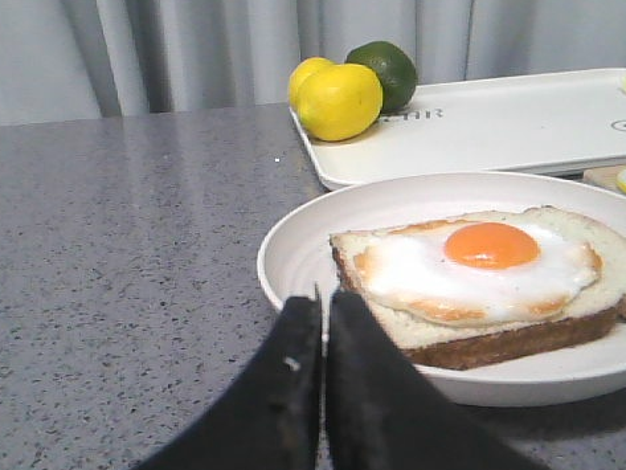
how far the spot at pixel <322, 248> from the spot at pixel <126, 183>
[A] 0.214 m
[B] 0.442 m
A
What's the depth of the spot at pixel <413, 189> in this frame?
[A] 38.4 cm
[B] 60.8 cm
A
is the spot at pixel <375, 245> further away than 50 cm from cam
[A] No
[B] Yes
A
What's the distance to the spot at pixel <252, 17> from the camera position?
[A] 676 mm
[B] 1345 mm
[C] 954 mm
A
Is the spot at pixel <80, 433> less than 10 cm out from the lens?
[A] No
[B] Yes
A
